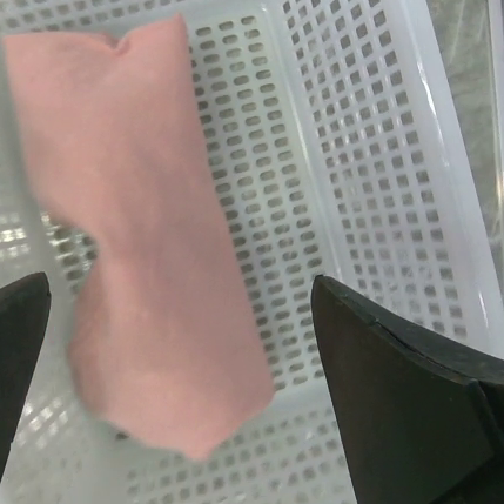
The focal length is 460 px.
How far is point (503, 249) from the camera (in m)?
0.33
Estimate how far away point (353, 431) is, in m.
0.11
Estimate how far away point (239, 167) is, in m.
0.32
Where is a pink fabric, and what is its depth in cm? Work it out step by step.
Position in the image: (166, 353)
Endpoints: (88, 34), (192, 457)
Size in pixels = sqrt((192 - 88)^2 + (457 - 34)^2) = 436 px
Real size ≈ 24.3 cm
Distance from the camera = focal length * real size / size in pixels = 460 * 24.3 / 436 = 25.6 cm
